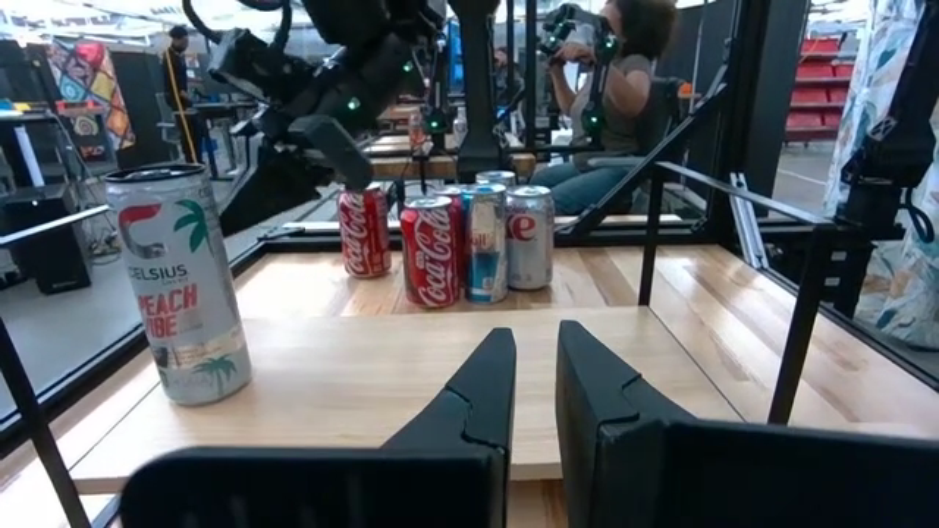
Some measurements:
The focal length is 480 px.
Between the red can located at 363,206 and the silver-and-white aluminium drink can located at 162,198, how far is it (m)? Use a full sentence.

A straight line from the silver-and-white aluminium drink can located at 162,198 to the red can located at 363,206 would be 0.336m long.

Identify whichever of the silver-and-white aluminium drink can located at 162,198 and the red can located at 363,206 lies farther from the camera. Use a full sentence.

Of the silver-and-white aluminium drink can located at 162,198 and the red can located at 363,206, the one with the larger depth is the red can.

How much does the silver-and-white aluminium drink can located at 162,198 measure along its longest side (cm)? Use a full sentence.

The real-world length of the silver-and-white aluminium drink can located at 162,198 comes to approximately 16.3cm.

